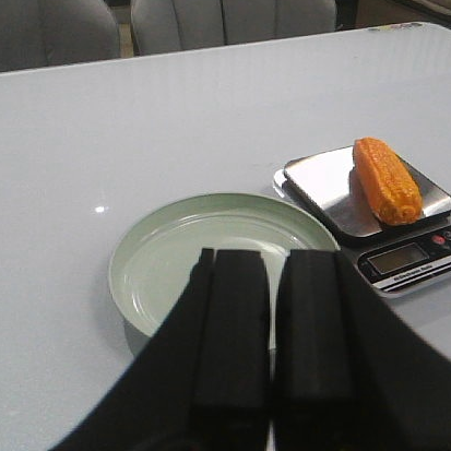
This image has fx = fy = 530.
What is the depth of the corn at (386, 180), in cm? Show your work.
Physical size ≈ 4.6 cm
Edges: (364, 190), (408, 171)
Size in pixels = √((408 - 364)² + (190 - 171)²) = 48 px
Distance = focal length × physical size / size in pixels = 530 × 4.6 / 48 = 50.8 cm
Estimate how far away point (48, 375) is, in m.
0.387
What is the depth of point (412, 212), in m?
0.473
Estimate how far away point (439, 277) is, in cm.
46.5
